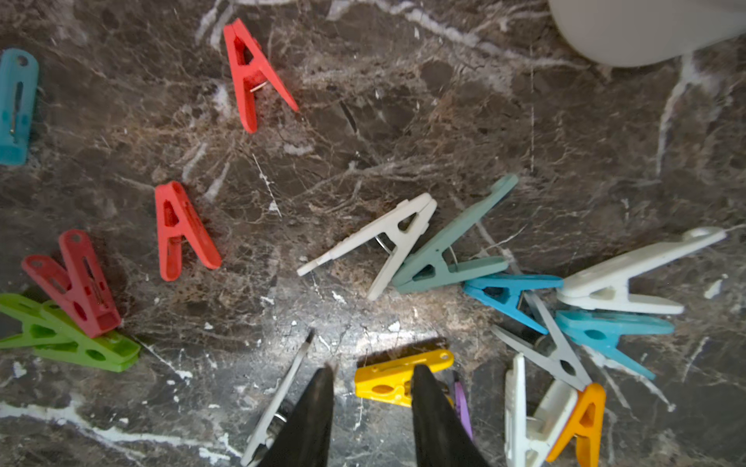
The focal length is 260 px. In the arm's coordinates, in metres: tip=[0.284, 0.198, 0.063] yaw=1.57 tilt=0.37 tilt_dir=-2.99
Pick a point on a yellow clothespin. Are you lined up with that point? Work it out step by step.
Yellow clothespin: at (387, 377)
Spot straight below the gripper: (378, 316)
Gap right in the picture ≈ 0.006 m
Gap up in the picture ≈ -0.027 m
Picture right, in the arm's axes = (cos(yaw), sin(yaw)) = (cos(1.57), sin(1.57)) = (0.001, 1.000)
Picture up, in the arm's axes = (-sin(yaw), cos(yaw)) = (-1.000, 0.001)
Move = gap right * picture right + gap up * picture up = 0.006 * (0.001, 1.000) + (-0.027) * (-1.000, 0.001) = (0.027, 0.006) m
New position = tip + move = (0.284, 0.198) + (0.027, 0.006) = (0.311, 0.204) m
Length of the move = sqrt(0.027^2 + 0.006^2) = 0.028 m
Lined up (within 0.02 m)? 0.028 >= 0.02, so no
